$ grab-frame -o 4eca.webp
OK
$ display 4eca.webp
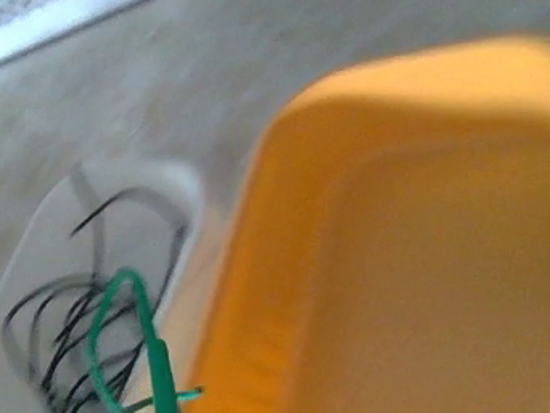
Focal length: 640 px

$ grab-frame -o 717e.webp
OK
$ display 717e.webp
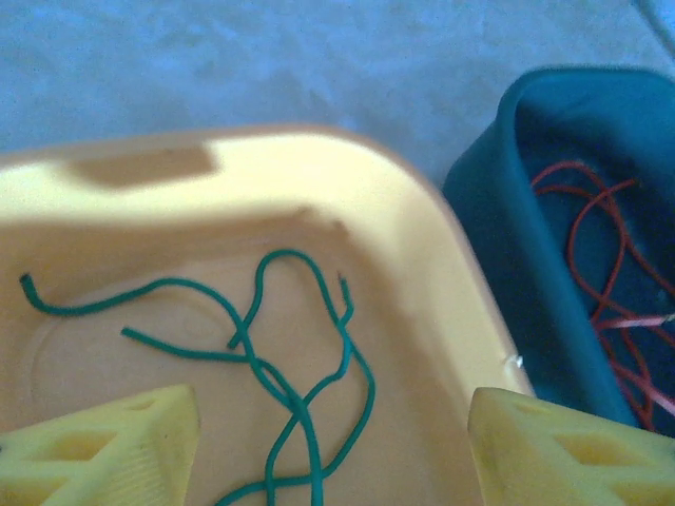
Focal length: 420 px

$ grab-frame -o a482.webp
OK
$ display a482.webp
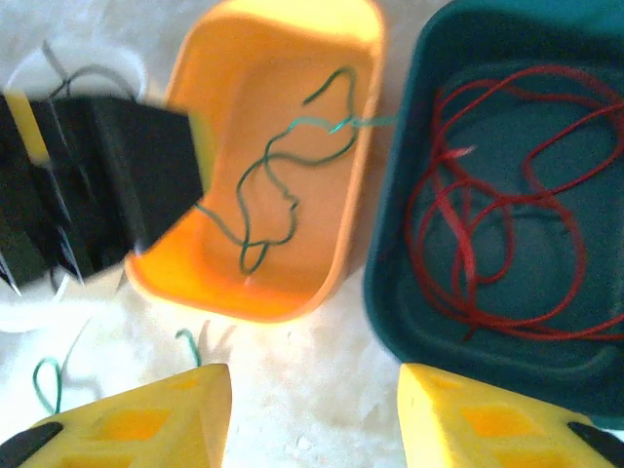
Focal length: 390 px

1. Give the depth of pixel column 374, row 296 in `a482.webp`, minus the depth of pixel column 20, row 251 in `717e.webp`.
4.2 in
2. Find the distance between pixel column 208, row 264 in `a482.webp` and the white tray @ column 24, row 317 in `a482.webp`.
5.9 in
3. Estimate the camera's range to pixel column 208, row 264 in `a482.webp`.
12.6 in
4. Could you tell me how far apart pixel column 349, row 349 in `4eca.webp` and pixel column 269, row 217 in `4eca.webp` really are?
3.2 in
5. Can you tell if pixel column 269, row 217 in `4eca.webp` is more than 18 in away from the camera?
no
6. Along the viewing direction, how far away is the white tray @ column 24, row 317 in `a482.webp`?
11.9 in
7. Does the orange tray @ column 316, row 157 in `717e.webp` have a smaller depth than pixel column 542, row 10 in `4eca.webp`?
yes
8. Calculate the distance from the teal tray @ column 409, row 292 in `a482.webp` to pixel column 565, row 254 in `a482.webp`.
4.0 in
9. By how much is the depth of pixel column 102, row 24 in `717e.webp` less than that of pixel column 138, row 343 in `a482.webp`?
5.4 in
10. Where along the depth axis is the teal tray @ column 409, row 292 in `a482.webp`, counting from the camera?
10.7 in
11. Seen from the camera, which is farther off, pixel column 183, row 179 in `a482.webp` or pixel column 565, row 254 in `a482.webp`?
pixel column 565, row 254 in `a482.webp`
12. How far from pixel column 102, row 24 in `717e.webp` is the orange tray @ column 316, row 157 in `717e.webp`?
5.3 in
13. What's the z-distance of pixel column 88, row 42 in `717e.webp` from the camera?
7.2 in
